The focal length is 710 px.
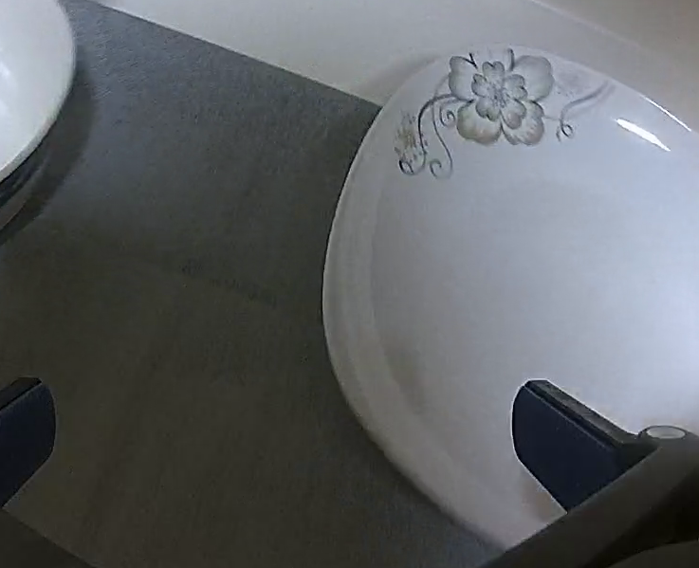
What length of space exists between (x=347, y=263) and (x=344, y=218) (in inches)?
0.67

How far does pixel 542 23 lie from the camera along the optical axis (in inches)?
15.31

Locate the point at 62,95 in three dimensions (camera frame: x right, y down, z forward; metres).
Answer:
(-0.088, -0.057, 0.199)

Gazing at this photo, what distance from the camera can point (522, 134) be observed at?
0.309m

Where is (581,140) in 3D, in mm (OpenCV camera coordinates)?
(110, -65, 317)

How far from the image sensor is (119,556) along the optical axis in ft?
0.646

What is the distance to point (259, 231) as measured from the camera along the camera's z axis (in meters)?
0.264

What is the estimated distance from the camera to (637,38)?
1.310ft

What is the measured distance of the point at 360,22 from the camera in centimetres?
35.0

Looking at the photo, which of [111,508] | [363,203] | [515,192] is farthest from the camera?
[515,192]

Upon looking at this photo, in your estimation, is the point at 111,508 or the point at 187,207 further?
the point at 187,207

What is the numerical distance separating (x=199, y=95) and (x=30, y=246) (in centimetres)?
9.7

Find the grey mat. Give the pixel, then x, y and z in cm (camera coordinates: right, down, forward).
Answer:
[176, 283], at (-6.1, 0.0, 24.6)

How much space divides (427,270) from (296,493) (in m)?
0.094

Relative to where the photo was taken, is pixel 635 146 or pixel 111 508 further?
pixel 635 146

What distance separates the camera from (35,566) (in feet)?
0.211

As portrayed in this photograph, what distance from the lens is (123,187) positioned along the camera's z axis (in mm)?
259

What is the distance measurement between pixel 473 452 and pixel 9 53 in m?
0.213
